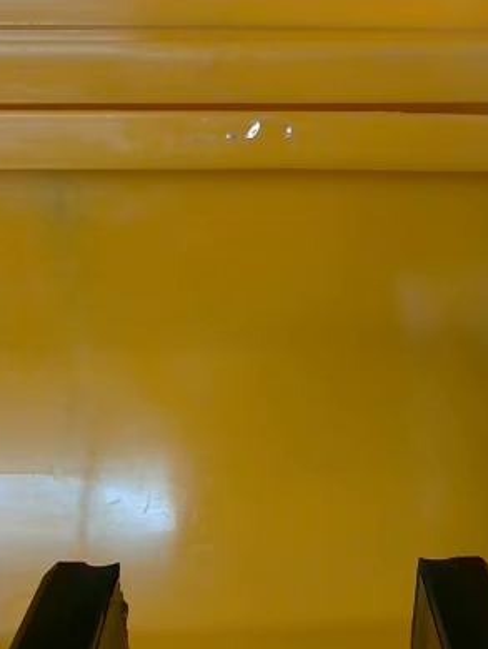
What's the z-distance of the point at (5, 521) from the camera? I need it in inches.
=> 11.6 inches
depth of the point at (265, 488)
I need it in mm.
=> 290 millimeters
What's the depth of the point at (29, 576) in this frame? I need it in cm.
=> 30.8 centimeters
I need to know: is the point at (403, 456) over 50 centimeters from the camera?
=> no
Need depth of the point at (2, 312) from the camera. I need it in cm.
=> 25.5 centimeters
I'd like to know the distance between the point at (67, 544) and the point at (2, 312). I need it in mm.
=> 113 millimeters
